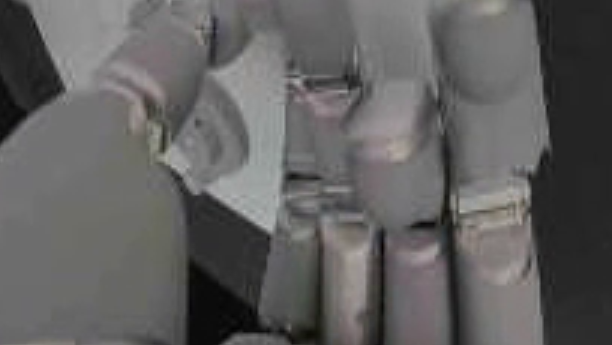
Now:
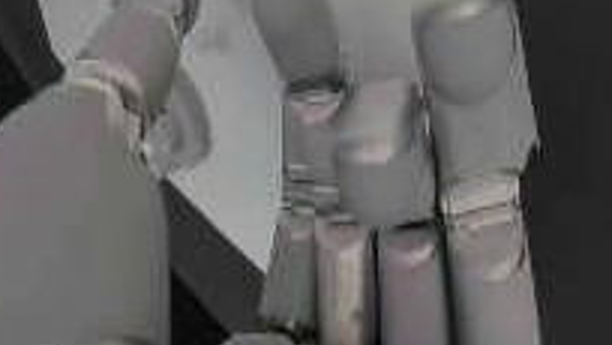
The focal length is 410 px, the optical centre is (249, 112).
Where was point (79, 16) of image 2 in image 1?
[91, 48]
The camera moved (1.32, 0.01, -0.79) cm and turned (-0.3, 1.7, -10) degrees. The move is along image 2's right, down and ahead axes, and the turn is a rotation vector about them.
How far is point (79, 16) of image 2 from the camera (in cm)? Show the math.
Same point in image 1: (91, 48)
Lens distortion: too large to triangulate
Depth ≈ 31.0 cm
